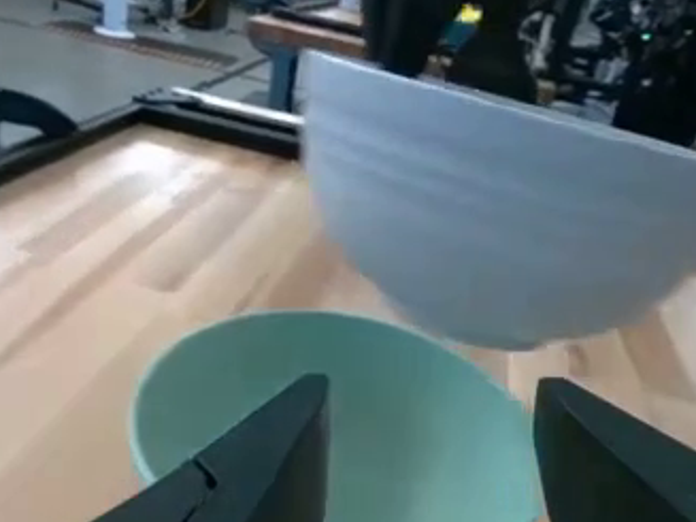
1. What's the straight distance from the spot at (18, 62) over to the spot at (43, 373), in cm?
Estimated: 412.2 cm.
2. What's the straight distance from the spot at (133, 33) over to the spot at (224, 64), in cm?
Estimated: 79.6 cm.
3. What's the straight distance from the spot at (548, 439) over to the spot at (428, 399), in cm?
Estimated: 20.1 cm.
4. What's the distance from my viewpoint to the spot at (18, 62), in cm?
It's 394.9 cm away.
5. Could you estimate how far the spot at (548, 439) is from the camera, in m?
Roughly 0.095 m.
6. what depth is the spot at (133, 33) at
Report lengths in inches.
Close to 195.8 in.
